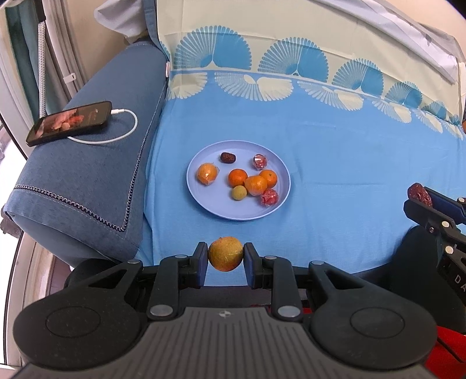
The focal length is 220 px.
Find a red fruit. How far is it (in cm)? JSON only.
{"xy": [269, 198], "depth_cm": 38.0}
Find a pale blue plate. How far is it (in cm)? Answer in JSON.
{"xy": [214, 198], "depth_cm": 40.1}
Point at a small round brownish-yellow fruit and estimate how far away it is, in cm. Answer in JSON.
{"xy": [225, 252], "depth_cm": 13.0}
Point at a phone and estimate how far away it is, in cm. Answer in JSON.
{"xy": [81, 120], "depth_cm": 28.0}
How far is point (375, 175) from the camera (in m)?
0.458
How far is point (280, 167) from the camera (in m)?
0.435
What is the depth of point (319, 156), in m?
0.487
